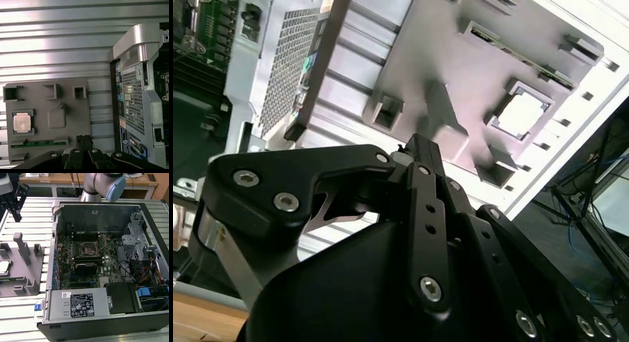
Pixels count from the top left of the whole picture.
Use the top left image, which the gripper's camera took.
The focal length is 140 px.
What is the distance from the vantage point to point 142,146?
24.0cm

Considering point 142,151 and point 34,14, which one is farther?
point 34,14

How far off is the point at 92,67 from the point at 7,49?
23.6 cm

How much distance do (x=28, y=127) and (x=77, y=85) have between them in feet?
0.538

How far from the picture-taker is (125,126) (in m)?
0.320

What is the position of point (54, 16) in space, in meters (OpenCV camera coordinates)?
(-0.083, -0.186, 0.376)

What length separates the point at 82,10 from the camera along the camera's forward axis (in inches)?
15.10

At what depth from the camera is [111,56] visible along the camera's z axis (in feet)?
1.137

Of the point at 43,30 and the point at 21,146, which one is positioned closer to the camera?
the point at 21,146

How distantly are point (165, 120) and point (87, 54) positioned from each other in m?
0.263

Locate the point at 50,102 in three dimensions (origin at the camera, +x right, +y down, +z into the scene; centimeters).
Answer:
(-9.0, 4.7, 36.0)

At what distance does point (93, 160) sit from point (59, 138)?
27.1cm

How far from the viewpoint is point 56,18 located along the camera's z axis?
377mm

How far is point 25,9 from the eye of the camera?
37.2cm

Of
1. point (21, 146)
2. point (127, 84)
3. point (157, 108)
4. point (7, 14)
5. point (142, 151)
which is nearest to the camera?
point (157, 108)

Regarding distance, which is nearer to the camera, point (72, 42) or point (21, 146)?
point (21, 146)

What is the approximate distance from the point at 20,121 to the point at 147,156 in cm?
28.2

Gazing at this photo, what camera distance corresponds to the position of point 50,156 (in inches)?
4.02

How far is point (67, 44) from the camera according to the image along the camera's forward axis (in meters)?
0.376

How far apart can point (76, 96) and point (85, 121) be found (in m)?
0.072

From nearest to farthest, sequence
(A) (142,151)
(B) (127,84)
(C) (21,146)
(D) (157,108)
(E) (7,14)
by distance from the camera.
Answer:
(D) (157,108)
(A) (142,151)
(B) (127,84)
(C) (21,146)
(E) (7,14)

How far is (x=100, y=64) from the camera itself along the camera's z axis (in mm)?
382

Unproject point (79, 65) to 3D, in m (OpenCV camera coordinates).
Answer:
(-0.014, -0.051, 0.377)
